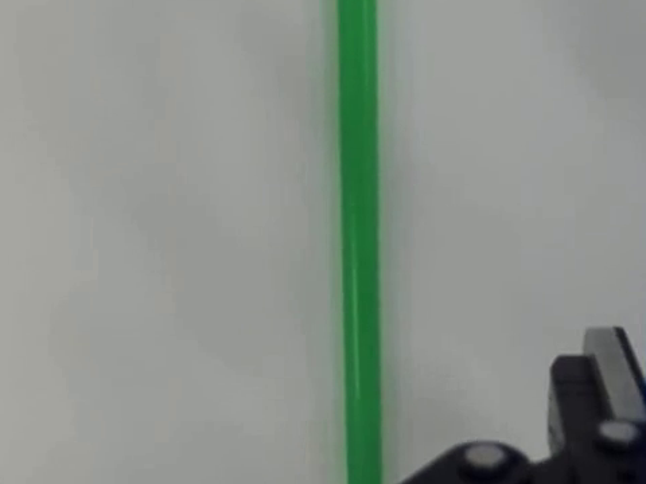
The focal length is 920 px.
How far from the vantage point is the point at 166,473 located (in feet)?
0.719

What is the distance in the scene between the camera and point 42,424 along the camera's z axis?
216 millimetres

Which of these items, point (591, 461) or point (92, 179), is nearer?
point (591, 461)

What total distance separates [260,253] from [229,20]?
4.9 centimetres

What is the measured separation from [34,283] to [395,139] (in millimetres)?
83

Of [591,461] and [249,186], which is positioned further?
[249,186]

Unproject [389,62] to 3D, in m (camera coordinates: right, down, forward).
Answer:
(0.014, -0.037, 0.194)

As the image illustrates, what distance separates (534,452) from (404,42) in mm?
101

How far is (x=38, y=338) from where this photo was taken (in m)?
0.211

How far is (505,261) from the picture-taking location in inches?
8.05

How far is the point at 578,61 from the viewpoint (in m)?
0.193

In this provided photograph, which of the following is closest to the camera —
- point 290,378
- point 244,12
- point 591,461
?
point 591,461

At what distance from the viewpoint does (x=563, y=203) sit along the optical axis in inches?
7.90

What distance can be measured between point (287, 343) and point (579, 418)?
91 millimetres

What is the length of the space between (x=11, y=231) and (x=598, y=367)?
12.6 centimetres

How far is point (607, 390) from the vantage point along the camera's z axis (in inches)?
5.36

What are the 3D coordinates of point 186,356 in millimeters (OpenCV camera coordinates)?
(-30, 26, 211)

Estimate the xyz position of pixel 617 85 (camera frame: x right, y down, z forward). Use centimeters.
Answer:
(6.4, -3.4, 19.4)

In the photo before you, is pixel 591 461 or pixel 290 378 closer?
pixel 591 461

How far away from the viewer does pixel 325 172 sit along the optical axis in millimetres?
200

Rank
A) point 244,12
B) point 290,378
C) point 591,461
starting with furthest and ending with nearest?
point 290,378 > point 244,12 > point 591,461

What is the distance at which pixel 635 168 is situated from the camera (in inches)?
7.81

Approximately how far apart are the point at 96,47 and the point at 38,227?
40 mm
